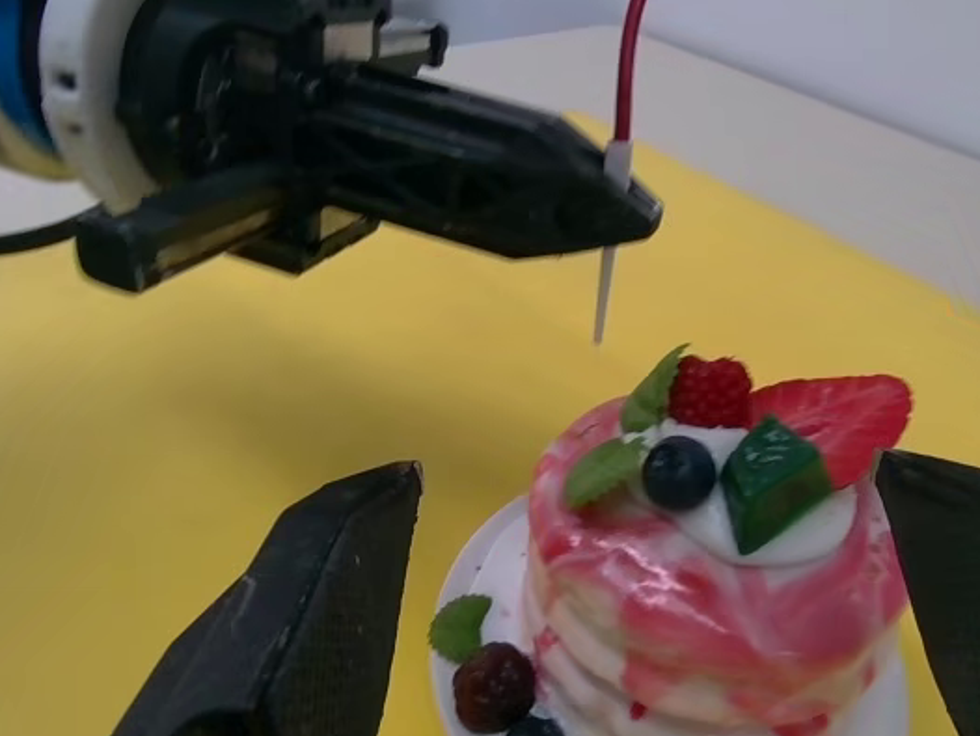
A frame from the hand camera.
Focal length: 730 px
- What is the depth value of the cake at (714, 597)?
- approximately 135 millimeters
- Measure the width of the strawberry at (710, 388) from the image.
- approximately 17 millimeters
